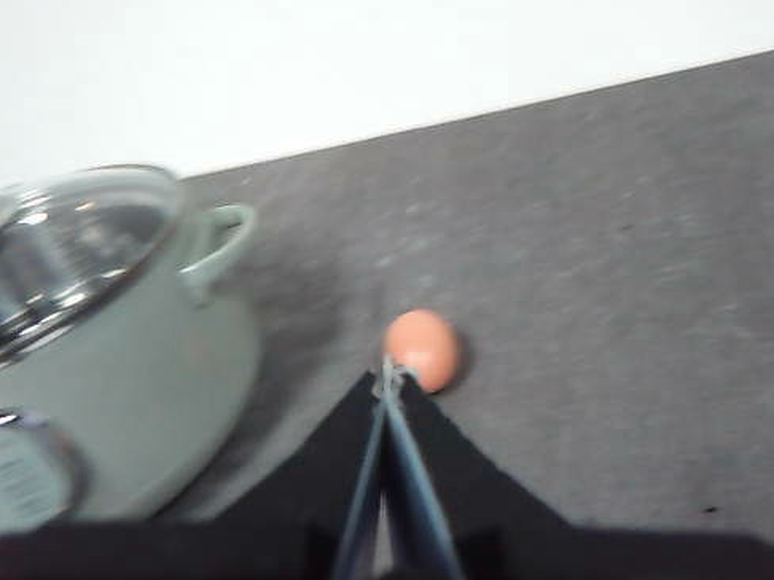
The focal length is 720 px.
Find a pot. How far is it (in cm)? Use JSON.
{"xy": [80, 364], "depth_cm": 33.7}
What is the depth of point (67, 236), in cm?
48.0
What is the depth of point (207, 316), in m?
0.398
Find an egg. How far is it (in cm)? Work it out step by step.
Position in the image: (424, 348)
Edges: (390, 325), (458, 370)
Size in pixels = sqrt((458 - 390)^2 + (370 - 325)^2) = 82 px
Real size: about 4.8 cm
Distance = focal length * real size / size in pixels = 720 * 4.8 / 82 = 42.1 cm
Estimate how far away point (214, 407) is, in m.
0.397
